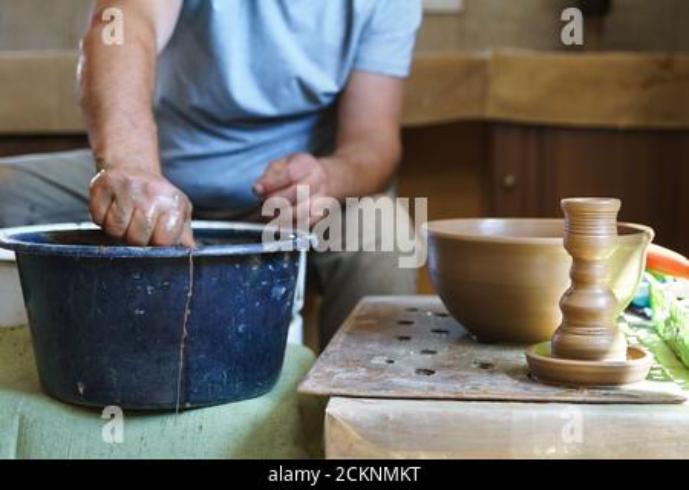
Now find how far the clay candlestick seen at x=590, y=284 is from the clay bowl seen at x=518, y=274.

It's about 0.5 feet.

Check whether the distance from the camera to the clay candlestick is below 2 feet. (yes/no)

no

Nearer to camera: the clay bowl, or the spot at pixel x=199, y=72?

Closer: the clay bowl

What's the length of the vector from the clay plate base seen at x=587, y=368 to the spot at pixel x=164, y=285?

Estimated: 1.5 feet.

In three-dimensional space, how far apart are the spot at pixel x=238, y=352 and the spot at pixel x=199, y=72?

About 2.9 feet, straight-line.

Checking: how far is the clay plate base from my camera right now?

Depth: 5.0 feet.

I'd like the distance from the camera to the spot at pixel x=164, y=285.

Maybe 5.0 feet.

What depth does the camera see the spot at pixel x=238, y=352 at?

It's roughly 5.2 feet from the lens.

